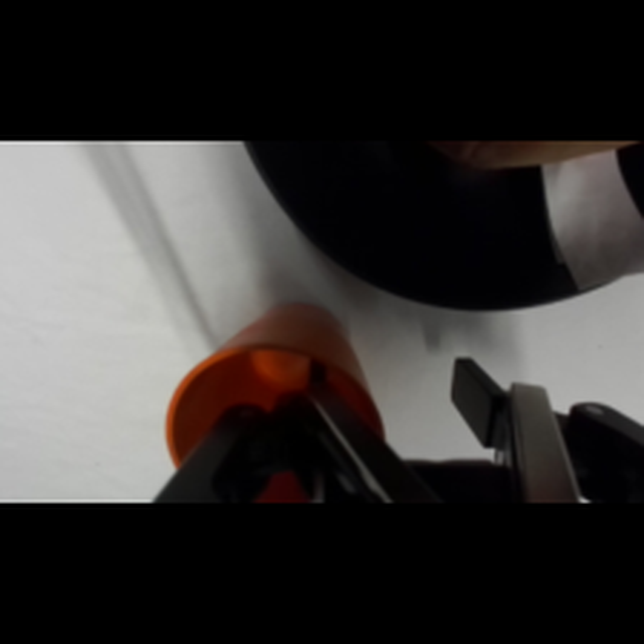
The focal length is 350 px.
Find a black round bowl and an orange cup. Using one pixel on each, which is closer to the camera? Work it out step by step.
Black round bowl: at (412, 222), depth: about 15.1 cm
Orange cup: at (237, 378), depth: about 17.9 cm
Comparison: 15.1 < 17.9
Closer: black round bowl
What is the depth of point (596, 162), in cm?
13.2
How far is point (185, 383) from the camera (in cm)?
11.9
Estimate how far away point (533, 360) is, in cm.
19.3
